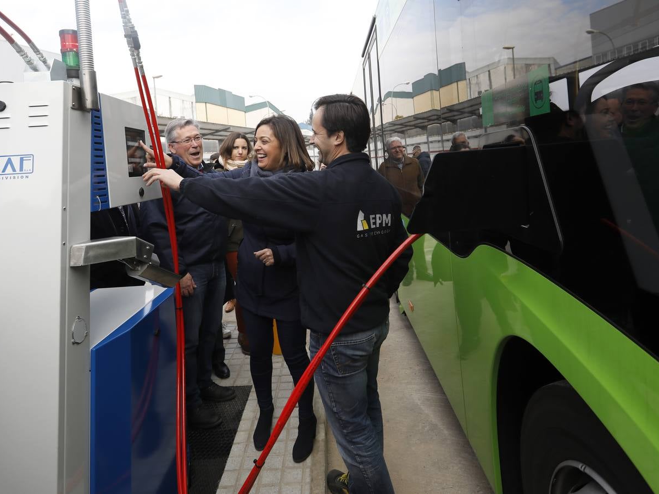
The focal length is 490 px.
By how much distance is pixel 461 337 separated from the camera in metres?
2.41

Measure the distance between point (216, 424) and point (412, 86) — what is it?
8.99 feet

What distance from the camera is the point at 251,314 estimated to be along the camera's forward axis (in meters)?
2.80

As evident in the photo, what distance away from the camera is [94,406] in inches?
61.5

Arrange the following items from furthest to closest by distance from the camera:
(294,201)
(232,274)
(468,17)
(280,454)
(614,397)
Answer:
(232,274), (280,454), (468,17), (294,201), (614,397)

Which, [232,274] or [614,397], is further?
[232,274]

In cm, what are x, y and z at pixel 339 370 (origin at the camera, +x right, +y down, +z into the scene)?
(4, 48, 193)

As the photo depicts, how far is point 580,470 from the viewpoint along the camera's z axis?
1.37m

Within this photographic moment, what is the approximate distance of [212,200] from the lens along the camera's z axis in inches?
69.6

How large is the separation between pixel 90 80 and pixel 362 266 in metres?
1.11

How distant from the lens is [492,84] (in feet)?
6.27

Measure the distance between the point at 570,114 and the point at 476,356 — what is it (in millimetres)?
1192

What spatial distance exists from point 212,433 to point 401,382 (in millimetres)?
1596

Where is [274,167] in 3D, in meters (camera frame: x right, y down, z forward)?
(-0.30, -0.43, 2.70)

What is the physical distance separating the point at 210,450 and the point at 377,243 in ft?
5.99

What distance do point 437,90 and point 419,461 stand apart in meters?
2.17

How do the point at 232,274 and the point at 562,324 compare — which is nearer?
the point at 562,324

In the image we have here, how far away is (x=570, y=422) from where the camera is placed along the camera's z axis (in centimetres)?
137

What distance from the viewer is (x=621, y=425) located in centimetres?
108

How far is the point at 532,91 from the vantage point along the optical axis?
157cm

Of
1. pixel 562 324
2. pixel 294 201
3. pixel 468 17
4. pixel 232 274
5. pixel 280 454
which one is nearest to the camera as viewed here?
pixel 562 324

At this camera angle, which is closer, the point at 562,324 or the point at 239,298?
the point at 562,324

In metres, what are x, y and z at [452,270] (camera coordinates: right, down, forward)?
(0.64, 0.12, 2.55)
